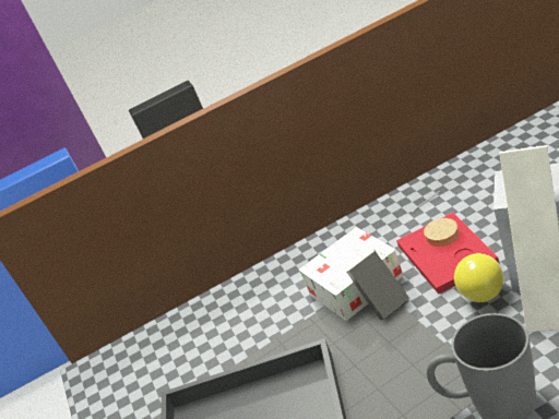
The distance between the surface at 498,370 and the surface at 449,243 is 35.9 centimeters.
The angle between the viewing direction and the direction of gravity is 56 deg.
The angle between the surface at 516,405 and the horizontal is 84 deg.
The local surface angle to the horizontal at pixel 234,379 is 89 deg.
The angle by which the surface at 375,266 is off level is 53 deg.
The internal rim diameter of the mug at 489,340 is 8.2 centimeters.
